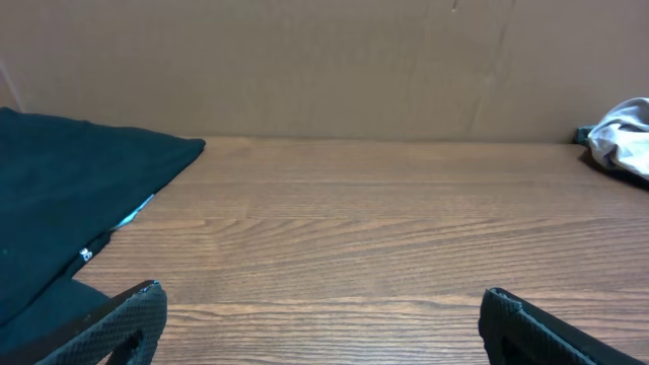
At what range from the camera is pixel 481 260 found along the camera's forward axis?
362 millimetres

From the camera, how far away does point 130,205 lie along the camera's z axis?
0.399 meters

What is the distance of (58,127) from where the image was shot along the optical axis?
0.540 metres

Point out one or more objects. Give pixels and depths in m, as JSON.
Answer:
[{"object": "brown cardboard wall", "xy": [325, 61], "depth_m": 0.549}]

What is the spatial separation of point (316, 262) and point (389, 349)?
11.4 centimetres

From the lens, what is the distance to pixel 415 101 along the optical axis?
60.4 centimetres

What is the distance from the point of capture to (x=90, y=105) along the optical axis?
1.860ft

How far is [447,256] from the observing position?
0.366 metres

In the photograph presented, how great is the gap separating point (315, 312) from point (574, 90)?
654 millimetres

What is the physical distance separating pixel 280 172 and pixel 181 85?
0.777 ft

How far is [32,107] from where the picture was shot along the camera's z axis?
56.3 cm

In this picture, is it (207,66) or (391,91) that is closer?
(207,66)

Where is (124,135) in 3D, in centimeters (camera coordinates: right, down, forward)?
(-33.9, -8.1, 54.9)

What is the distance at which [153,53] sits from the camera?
1.722ft

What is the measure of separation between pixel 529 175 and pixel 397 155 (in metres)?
0.221

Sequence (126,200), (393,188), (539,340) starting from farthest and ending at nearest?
(393,188) > (126,200) > (539,340)

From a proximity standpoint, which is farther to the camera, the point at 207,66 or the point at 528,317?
the point at 207,66

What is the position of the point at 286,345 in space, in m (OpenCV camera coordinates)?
(-0.032, 0.130, 0.263)
